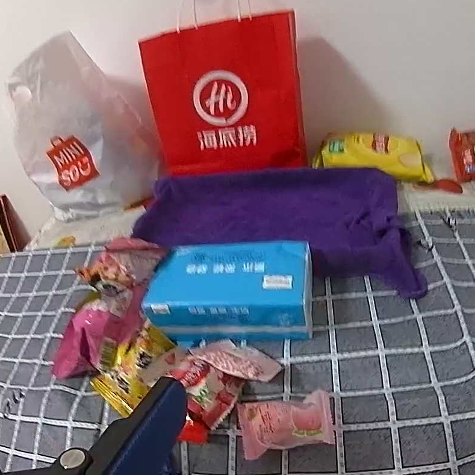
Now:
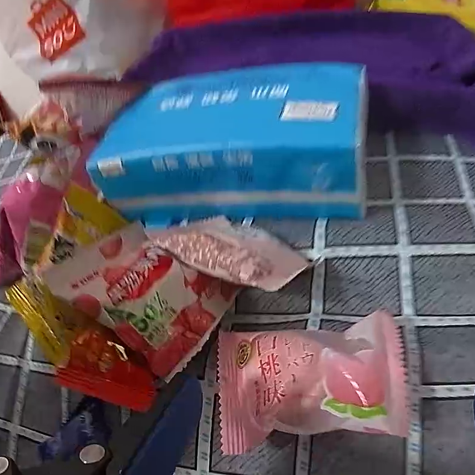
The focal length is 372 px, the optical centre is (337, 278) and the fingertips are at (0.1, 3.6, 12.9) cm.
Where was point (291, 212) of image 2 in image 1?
[268, 337]
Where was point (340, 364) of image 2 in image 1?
[299, 413]
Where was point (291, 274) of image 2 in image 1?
[273, 373]
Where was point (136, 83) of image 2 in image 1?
[164, 248]
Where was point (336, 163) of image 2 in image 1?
[294, 312]
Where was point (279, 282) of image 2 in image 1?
[268, 377]
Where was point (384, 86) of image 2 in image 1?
[323, 251]
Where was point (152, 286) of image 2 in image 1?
[202, 380]
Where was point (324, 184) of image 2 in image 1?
[287, 322]
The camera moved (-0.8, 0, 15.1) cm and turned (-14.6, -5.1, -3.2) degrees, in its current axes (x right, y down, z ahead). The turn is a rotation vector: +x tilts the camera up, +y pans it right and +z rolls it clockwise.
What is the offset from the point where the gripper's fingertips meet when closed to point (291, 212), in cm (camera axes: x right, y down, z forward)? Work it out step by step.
Match in image 1: (268, 337)
Lens distortion: too large to triangulate
Depth ≈ 19.8 cm
Right of the camera = (x - centre x) × depth / focal length = (291 - 337) × 19.8 / 372 = -2.4 cm
Down from the camera = (y - centre y) × depth / focal length = (212 - 278) × 19.8 / 372 = -3.5 cm
From the fingertips = (right, down, depth) - fingertips = (-2.4, -3.5, 19.8) - (0.1, 3.6, 12.9) = (-2.5, -7.1, 6.9) cm
Between the fingers? no
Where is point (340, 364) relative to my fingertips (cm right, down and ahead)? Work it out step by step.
Match in image 1: (299, 413)
Lens distortion: too large to triangulate
Depth ≈ 12.6 cm
Right of the camera = (x - centre x) × depth / focal length = (340 - 337) × 12.6 / 372 = 0.1 cm
Down from the camera = (y - centre y) × depth / focal length = (364 - 278) × 12.6 / 372 = 2.9 cm
From the fingertips = (right, down, depth) - fingertips = (0.1, 2.9, 12.6) - (0.1, 3.6, 12.9) = (0.0, -0.7, -0.3) cm
Between the fingers? yes
